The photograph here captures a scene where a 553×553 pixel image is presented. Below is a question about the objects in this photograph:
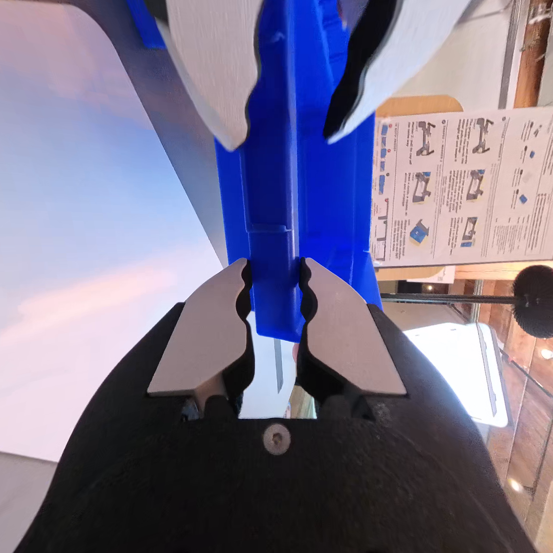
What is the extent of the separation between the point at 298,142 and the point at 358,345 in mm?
330

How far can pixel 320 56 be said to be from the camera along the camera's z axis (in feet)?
0.654

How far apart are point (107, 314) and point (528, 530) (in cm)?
609.4

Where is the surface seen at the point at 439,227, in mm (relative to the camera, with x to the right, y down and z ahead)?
(329, -98, 468)

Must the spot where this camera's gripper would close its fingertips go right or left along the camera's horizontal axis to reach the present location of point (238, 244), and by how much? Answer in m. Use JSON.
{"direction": "left", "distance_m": 0.025}

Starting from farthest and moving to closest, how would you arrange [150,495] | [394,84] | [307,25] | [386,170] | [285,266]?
[386,170] → [307,25] → [285,266] → [394,84] → [150,495]

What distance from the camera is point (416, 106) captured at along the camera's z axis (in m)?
0.422

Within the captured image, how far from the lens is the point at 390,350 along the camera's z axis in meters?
0.074

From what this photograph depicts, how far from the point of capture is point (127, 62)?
19.1 cm

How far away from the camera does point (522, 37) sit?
295.4cm

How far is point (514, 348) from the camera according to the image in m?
3.459

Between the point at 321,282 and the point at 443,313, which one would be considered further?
the point at 443,313

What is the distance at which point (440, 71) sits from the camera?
3526 mm

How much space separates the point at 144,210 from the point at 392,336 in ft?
0.715

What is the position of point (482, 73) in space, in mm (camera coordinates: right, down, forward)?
(3015, -2973, 3400)

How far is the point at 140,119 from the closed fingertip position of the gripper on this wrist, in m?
0.184

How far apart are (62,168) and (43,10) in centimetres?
9.0

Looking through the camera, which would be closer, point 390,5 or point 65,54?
point 390,5

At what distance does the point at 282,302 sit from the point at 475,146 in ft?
1.788

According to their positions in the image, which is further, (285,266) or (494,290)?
(494,290)

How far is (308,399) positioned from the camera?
4.628 meters

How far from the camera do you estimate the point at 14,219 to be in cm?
12.8

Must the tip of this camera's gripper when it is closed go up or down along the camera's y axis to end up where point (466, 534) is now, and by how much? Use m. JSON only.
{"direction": "down", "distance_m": 0.051}

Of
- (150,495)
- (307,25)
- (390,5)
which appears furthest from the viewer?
(307,25)

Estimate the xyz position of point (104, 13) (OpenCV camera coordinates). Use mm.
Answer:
(-128, -196, 173)

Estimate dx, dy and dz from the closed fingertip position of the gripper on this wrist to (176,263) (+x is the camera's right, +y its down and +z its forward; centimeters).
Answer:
(-10.5, -0.5, 10.1)
